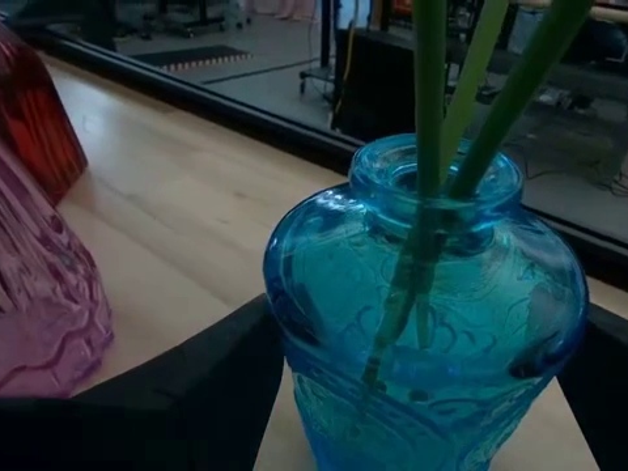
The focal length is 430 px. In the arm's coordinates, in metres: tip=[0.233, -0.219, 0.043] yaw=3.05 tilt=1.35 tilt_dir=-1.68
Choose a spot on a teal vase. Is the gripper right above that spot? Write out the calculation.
Teal vase: pixel (423, 314)
Where the gripper would land: (393, 438)
Gap right in the picture ~ -0.005 m (measured parallel to the ground, though from here the point appears right of the landing spot)
Gap up in the picture ~ -0.026 m (measured parallel to the ground, though from here the point appears above the landing spot)
Picture right, in the arm's axes = (cos(yaw), sin(yaw)) = (cos(3.05), sin(3.05)) = (-0.996, 0.091)
Picture up, in the arm's axes = (-sin(yaw), cos(yaw)) = (-0.091, -0.996)
Move = gap right * picture right + gap up * picture up = -0.005 * (-0.996, 0.091) + (-0.026) * (-0.091, -0.996) = (0.007, 0.025) m
Target = tip + move = (0.233, -0.219) + (0.007, 0.025) = (0.240, -0.194) m
Distance to move = sqrt(0.007**2 + 0.025**2) = 0.026 m
Lined up (within 0.02 m)? 0.026 >= 0.02, so no
